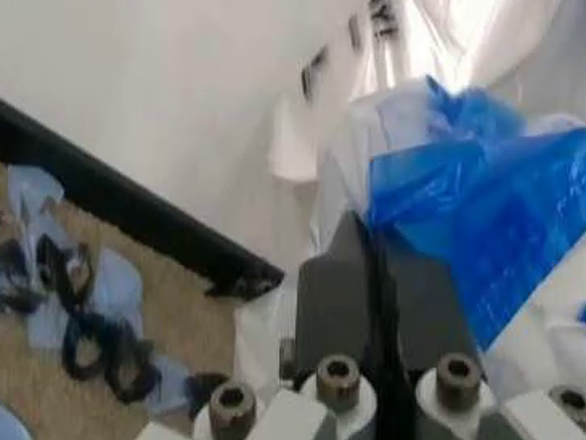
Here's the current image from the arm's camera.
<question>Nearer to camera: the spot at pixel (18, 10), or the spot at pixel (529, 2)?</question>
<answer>The spot at pixel (529, 2)</answer>
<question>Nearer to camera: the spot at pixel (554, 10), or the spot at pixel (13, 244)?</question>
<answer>The spot at pixel (554, 10)</answer>
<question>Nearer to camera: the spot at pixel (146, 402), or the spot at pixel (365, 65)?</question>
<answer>The spot at pixel (365, 65)</answer>
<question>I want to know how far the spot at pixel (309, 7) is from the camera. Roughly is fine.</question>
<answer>Approx. 44 centimetres</answer>
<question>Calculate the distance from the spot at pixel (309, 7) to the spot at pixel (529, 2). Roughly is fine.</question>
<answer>Approx. 17 centimetres</answer>
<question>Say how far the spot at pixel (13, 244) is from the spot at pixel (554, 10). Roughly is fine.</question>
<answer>Approx. 45 centimetres</answer>
